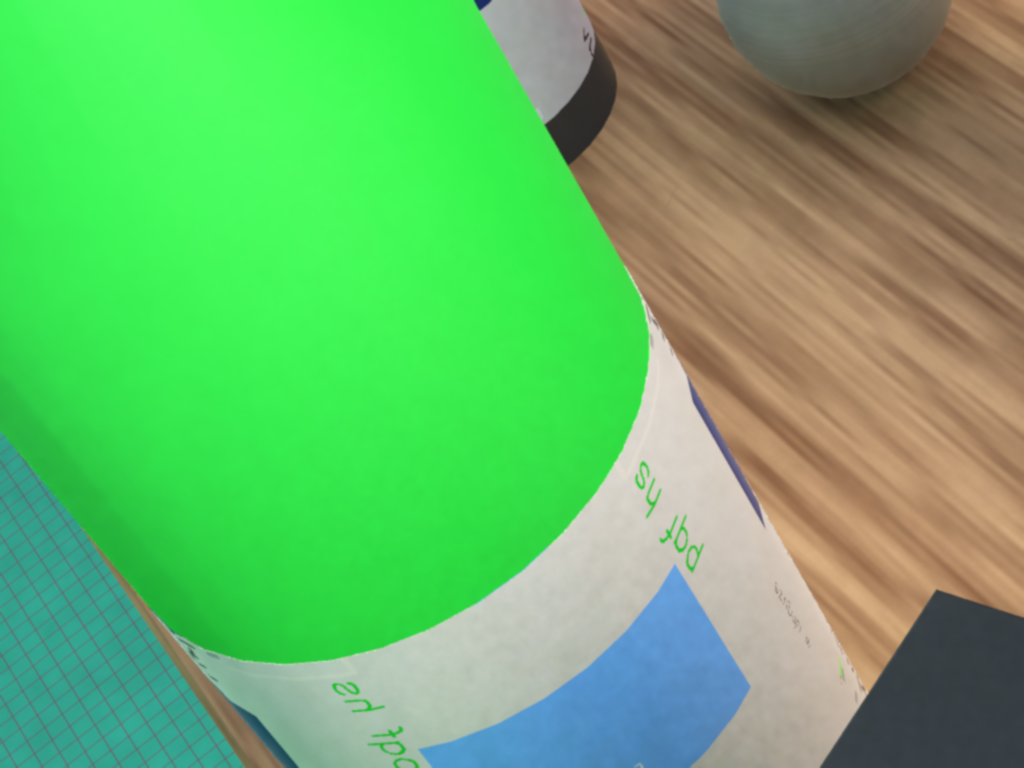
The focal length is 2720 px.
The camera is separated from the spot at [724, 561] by 41.2 centimetres.
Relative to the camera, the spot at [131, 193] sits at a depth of 32.6 centimetres.
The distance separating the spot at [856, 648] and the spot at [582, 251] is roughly 19.2 centimetres.
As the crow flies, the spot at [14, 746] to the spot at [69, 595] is 12.5 centimetres.
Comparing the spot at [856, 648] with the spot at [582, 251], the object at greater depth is the spot at [856, 648].
